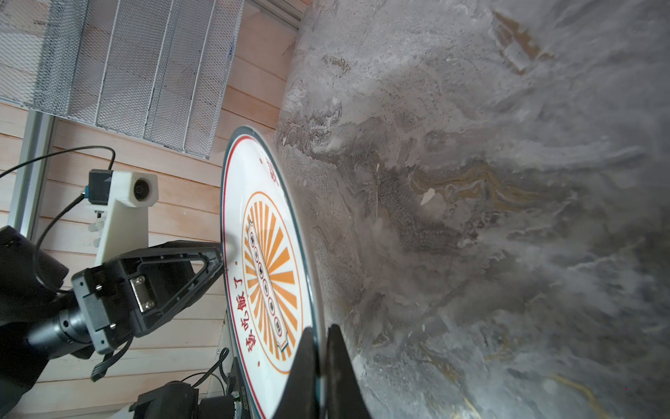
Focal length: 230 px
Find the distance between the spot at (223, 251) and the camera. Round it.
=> The depth is 23 centimeters.
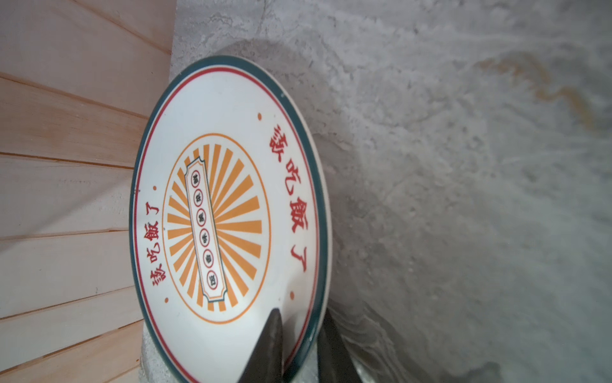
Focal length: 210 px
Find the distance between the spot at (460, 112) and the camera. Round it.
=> The depth is 7 centimeters.
